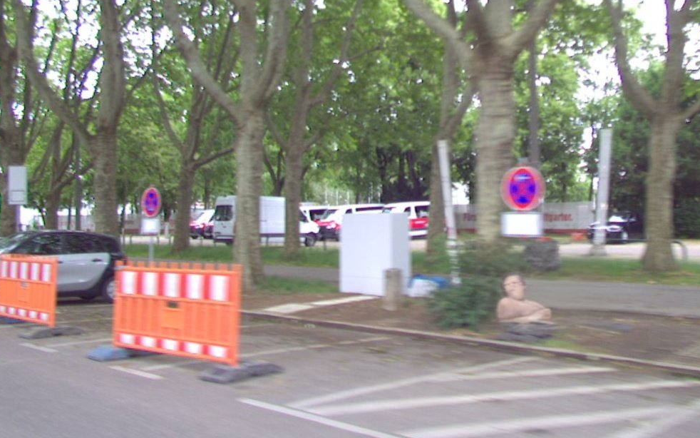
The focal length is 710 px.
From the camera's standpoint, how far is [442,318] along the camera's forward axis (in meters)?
11.2

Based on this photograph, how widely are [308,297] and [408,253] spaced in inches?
92.5

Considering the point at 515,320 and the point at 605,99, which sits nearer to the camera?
the point at 515,320

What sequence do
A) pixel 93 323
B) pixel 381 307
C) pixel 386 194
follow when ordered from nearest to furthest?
pixel 93 323 → pixel 381 307 → pixel 386 194

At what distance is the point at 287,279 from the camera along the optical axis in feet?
66.9

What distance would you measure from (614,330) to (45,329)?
8109mm

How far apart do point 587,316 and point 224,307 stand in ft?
22.9

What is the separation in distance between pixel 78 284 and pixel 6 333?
181 inches

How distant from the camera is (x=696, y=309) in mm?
11773

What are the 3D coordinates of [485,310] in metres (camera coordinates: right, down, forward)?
(2.07, 1.36, 10.71)

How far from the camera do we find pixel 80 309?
14457 mm

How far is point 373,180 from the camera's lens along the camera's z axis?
200 ft

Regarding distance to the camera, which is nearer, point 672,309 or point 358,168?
point 672,309

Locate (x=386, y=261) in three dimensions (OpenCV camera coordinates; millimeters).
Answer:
(806, 887, 15257)

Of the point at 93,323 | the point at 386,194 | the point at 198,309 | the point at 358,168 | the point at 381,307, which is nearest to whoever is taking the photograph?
the point at 198,309

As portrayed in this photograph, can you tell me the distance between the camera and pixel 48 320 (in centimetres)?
1066

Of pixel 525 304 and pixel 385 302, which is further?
pixel 385 302

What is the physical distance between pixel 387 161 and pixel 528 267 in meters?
41.9

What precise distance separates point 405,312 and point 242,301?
18.8 ft

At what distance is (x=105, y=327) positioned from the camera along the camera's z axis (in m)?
11.8

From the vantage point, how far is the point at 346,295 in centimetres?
1577

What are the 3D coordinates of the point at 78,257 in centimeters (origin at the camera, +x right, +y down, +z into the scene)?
(-562, 78, 1541)

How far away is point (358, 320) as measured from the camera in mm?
12146
